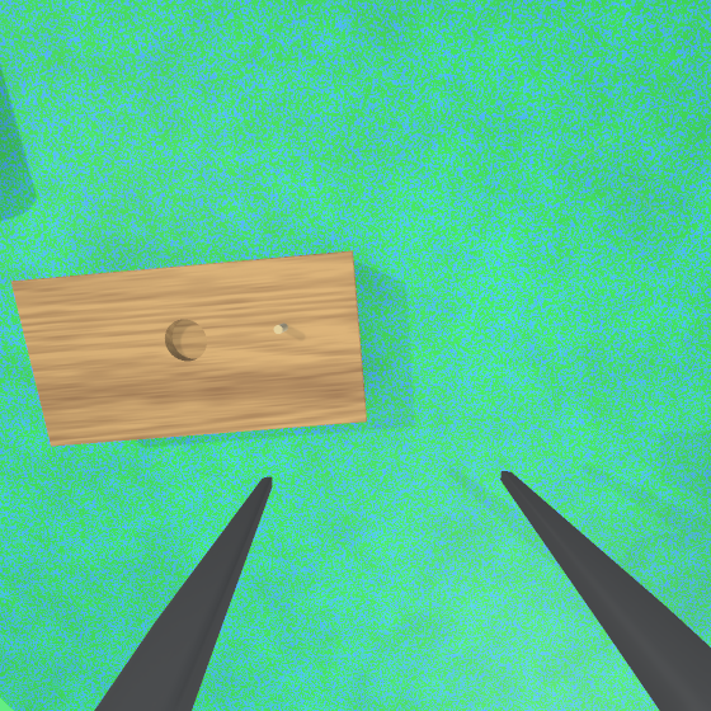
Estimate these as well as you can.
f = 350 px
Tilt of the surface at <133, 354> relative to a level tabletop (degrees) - 0 degrees
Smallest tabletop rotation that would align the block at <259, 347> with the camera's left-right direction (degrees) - 5 degrees
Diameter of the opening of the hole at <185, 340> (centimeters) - 2.2 cm
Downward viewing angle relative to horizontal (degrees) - 80 degrees
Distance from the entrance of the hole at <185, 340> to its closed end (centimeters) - 0.7 cm
